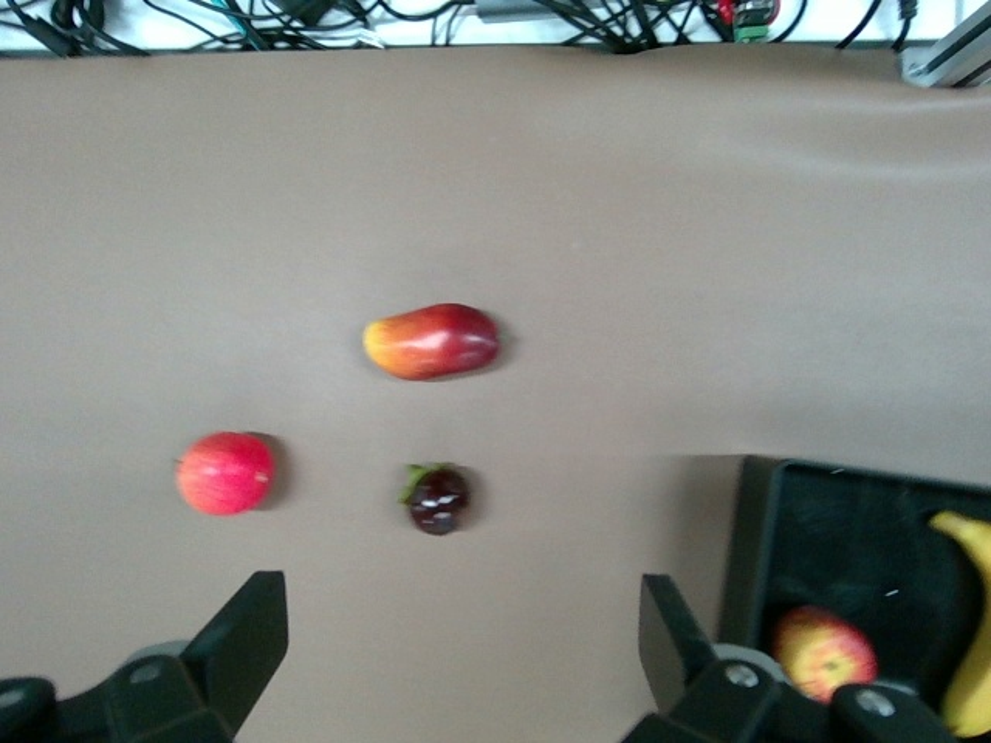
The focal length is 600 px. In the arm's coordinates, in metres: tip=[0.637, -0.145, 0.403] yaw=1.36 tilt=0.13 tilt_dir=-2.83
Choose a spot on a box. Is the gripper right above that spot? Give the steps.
Box: at (761, 528)
Spot straight below the gripper: (519, 455)
Error right in the picture ≈ 0.191 m
Error up in the picture ≈ -0.053 m
Picture right, in the arm's axes = (cos(yaw), sin(yaw)) = (cos(1.36), sin(1.36)) = (0.209, 0.978)
Picture up, in the arm's axes = (-sin(yaw), cos(yaw)) = (-0.978, 0.209)
Move = error right × picture right + error up × picture up = 0.191 × (0.209, 0.978) + (-0.053) × (-0.978, 0.209) = (0.092, 0.176) m
Goal = tip + move = (0.637, -0.145) + (0.092, 0.176) = (0.729, 0.031) m
Distance to move = √(0.092² + 0.176²) = 0.199 m
Lined up (within 0.02 m)? 0.199 ≥ 0.02, so no
